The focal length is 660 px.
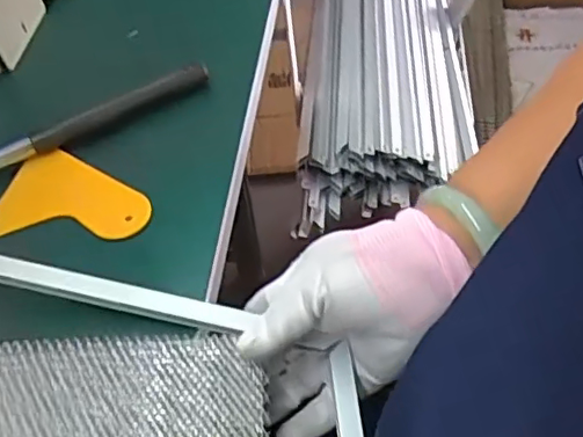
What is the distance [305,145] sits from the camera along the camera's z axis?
0.643m

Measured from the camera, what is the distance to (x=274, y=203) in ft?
4.243

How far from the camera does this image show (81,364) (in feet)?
1.163

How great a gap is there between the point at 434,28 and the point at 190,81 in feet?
1.197

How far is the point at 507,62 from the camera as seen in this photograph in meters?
0.944

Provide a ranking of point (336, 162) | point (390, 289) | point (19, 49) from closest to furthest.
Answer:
point (390, 289) < point (19, 49) < point (336, 162)

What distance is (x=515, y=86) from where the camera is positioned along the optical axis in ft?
3.001

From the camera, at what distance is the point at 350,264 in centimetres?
32.5

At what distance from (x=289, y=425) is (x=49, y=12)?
407 mm

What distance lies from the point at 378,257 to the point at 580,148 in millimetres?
113

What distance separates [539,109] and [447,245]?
95 mm

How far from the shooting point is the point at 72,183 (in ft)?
1.444

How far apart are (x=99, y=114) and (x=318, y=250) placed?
20.8 cm

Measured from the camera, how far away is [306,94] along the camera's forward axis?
68.7 centimetres

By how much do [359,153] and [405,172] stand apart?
5.0 cm

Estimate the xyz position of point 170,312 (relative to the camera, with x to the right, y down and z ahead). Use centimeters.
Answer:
(-6.4, 5.0, 36.9)

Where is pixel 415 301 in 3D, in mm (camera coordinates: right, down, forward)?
(61, 41, 324)

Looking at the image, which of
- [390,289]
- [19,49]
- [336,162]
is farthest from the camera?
[336,162]

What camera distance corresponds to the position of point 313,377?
1.276 ft

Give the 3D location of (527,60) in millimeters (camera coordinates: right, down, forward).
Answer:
(345, -230, 932)

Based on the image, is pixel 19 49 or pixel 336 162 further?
pixel 336 162
